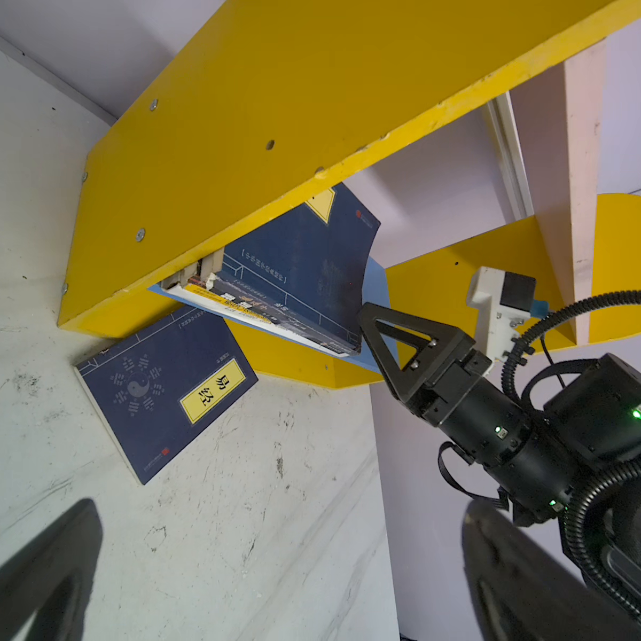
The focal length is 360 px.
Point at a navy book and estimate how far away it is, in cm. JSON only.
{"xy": [164, 381], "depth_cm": 40.4}
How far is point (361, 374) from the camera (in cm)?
68.7
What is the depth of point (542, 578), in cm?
7.0
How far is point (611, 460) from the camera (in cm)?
24.9
